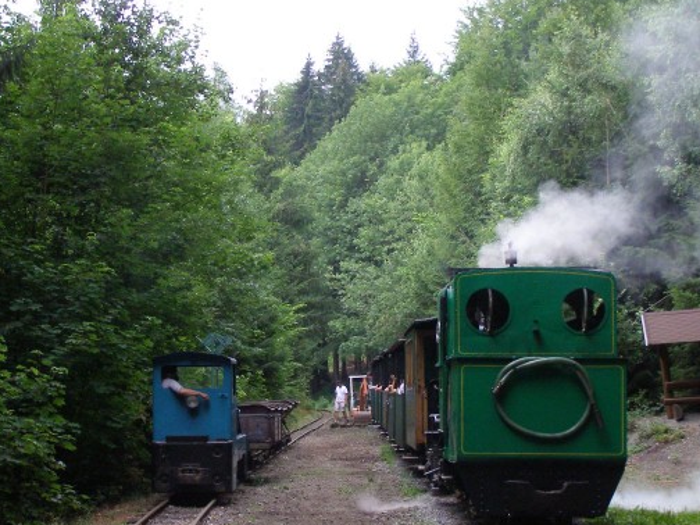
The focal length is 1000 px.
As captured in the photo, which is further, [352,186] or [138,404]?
[352,186]

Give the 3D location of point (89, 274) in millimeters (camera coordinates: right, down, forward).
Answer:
(-3826, 175, 14832)

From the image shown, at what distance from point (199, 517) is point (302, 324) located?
1753 inches

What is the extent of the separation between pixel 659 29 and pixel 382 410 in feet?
46.1

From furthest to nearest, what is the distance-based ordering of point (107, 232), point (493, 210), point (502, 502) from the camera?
1. point (493, 210)
2. point (107, 232)
3. point (502, 502)

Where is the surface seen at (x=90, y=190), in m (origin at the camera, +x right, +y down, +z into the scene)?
(-4.31, -1.19, 16.83)

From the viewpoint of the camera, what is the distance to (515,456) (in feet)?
35.1

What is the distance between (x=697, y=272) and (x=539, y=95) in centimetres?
941

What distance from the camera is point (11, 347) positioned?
1443 cm

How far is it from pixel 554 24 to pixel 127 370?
30.5m

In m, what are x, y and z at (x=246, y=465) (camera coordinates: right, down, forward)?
(-1.96, 3.86, 18.99)

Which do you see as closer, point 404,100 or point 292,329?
point 292,329

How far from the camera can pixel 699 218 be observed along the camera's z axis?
2354 cm

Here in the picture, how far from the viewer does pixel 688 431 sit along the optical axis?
811 inches

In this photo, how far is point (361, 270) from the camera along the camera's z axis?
59.7m

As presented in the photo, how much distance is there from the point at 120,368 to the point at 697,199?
15354 millimetres

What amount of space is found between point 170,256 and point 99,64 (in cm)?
540

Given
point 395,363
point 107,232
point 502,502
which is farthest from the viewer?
point 395,363

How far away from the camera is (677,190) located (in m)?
24.7

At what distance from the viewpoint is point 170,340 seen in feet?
60.4

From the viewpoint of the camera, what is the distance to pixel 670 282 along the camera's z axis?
24354mm

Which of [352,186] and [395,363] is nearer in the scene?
[395,363]

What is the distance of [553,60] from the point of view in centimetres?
3342
